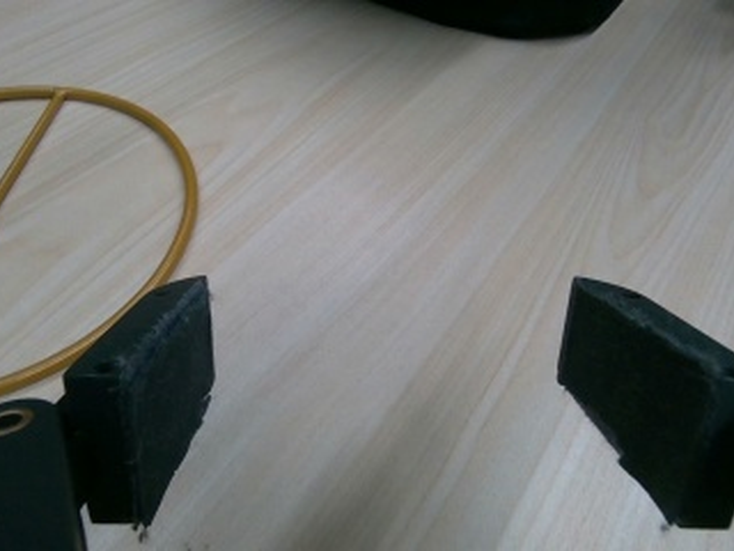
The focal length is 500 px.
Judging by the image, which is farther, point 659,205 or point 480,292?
point 659,205

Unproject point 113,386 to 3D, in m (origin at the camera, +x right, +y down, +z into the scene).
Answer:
(-0.033, 0.015, 0.063)

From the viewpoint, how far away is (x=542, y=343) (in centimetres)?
18.0

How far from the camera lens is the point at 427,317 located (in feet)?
0.60

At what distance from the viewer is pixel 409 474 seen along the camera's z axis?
0.15 metres

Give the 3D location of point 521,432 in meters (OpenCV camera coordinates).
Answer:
(0.049, 0.050, 0.160)

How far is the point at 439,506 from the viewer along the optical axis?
0.14m

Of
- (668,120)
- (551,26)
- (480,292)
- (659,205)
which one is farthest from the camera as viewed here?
(551,26)

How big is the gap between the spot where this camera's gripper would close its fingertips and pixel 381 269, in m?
0.08

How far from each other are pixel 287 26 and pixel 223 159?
4.58 inches

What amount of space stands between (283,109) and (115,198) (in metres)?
0.09

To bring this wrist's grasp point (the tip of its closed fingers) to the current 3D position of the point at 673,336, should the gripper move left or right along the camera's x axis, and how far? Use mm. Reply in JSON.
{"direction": "right", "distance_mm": 41}

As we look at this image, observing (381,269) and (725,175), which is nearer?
(381,269)

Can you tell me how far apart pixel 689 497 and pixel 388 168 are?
0.580ft

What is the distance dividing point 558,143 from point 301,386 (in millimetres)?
175

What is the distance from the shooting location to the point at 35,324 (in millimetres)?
165

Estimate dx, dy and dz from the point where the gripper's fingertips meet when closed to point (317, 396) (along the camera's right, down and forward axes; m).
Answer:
(-0.020, 0.031, 0.046)

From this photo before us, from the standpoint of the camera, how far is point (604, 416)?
89 mm

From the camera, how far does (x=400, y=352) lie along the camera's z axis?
17.2 centimetres

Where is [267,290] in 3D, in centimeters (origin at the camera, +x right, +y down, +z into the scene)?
(-3.7, 0.5, 18.2)

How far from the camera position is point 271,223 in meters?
0.20

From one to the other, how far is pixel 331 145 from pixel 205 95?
0.236 feet

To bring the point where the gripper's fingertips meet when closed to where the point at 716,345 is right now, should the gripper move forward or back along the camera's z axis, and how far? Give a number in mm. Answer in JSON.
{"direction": "back", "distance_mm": 41}

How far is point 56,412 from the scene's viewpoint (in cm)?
6.4

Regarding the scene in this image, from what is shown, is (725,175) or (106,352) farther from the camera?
(725,175)

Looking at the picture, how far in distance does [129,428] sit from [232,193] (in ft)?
0.51

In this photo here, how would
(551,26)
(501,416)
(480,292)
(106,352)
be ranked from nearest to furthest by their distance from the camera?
(106,352) < (501,416) < (480,292) < (551,26)
